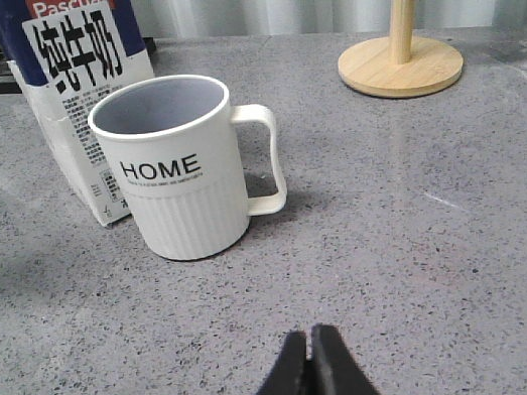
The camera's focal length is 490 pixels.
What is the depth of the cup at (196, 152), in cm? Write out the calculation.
Real span ≈ 11.8 cm
Edge pixels: (160, 76), (238, 239)
Span in pixels = √((238 − 160)² + (239 − 76)²) = 181 px
Distance from the camera = focal length × real span ÷ span in pixels = 490 × 11.8 ÷ 181 = 31.9 cm
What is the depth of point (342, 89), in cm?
51.1
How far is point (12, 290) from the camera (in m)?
0.325
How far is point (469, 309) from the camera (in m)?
0.277
